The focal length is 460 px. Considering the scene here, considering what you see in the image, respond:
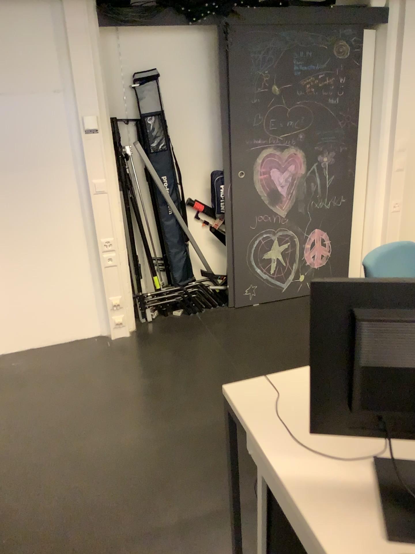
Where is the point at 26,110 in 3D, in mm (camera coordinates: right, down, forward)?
(-1087, -965, 2760)

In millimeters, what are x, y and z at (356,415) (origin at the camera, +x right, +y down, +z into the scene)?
(307, 295, 938)

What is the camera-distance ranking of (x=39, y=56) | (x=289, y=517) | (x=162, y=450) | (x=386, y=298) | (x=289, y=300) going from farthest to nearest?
(x=289, y=300) → (x=39, y=56) → (x=162, y=450) → (x=289, y=517) → (x=386, y=298)

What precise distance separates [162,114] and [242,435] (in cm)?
237

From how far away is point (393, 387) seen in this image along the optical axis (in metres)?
0.89

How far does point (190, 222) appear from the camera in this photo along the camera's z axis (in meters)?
3.66

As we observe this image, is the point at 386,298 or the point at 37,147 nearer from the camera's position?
the point at 386,298

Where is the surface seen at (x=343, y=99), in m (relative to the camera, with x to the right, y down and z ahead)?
(1.01, -1.26, 3.38)

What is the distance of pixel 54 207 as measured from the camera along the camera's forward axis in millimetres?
2984

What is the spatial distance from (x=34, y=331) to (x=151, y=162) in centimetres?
144

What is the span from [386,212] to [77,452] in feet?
9.55

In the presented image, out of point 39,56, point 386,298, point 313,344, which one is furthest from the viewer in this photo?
point 39,56

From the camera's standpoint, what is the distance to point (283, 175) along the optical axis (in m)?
3.43

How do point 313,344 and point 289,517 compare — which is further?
point 289,517

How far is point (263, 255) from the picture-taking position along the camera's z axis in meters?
3.59

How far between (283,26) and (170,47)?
778 millimetres

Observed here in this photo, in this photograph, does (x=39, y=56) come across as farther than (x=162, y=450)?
Yes

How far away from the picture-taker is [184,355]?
304 cm

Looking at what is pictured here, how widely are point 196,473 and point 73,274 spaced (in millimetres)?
1672

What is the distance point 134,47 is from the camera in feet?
10.3

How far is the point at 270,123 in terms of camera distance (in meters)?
3.27

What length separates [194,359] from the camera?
298cm

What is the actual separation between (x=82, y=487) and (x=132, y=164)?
207 centimetres
